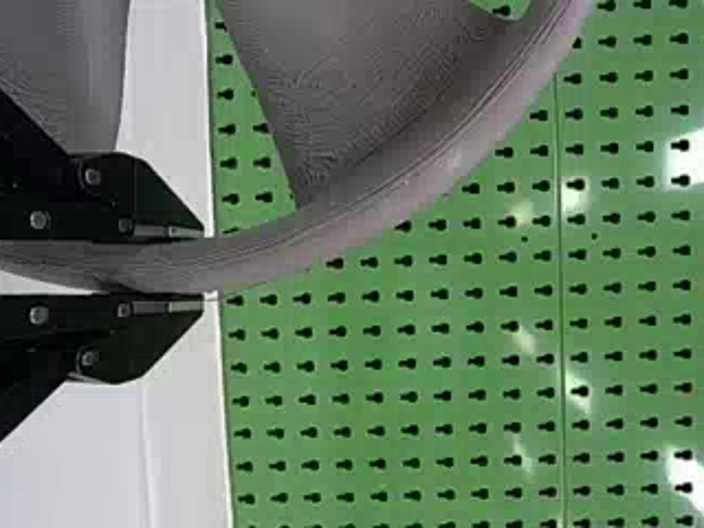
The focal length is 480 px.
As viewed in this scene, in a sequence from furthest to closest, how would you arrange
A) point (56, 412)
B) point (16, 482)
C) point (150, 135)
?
point (150, 135) → point (56, 412) → point (16, 482)

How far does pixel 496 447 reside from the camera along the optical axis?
0.675 meters

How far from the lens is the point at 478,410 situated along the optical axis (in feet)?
2.220

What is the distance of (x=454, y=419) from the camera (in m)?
0.681

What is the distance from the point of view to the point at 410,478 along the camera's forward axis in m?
0.691

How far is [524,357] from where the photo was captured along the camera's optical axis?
667 mm

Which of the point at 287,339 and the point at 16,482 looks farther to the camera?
the point at 287,339

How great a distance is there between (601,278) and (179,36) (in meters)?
0.671

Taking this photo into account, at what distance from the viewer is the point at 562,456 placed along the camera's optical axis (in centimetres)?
66.3

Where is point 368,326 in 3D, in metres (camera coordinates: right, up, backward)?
(0.025, -0.092, -0.693)

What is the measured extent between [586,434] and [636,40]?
0.570 m

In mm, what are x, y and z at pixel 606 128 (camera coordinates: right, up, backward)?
(361, 193, -644)

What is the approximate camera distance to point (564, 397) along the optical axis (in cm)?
66.2

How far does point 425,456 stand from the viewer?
68.8 centimetres

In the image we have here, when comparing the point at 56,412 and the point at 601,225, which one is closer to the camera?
the point at 56,412

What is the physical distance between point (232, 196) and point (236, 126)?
0.334 feet

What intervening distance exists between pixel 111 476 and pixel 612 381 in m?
0.630

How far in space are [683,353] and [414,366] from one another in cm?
39.1

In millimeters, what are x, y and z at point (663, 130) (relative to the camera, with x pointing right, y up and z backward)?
(441, 189, -634)

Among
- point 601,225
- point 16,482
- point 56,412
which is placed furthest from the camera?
point 601,225

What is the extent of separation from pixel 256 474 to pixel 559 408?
1.506 feet

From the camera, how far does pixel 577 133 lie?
0.649 m
